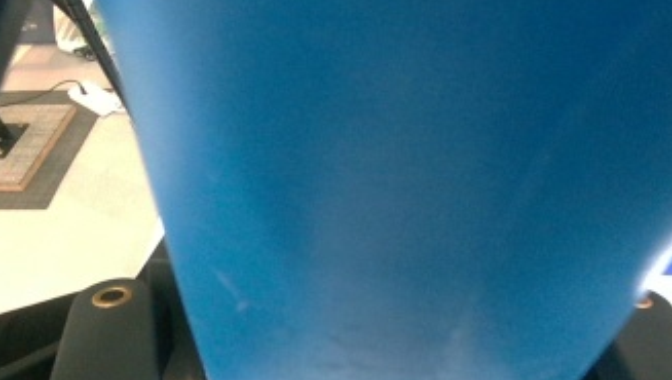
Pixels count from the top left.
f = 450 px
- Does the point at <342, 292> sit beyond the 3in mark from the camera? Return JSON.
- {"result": false}
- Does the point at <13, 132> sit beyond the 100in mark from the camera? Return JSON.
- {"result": false}
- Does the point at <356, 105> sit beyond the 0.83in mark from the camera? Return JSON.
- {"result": true}
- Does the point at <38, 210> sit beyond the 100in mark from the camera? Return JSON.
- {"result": false}
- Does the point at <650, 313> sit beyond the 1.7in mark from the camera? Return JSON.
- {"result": true}
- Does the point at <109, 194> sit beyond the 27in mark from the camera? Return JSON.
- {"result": true}
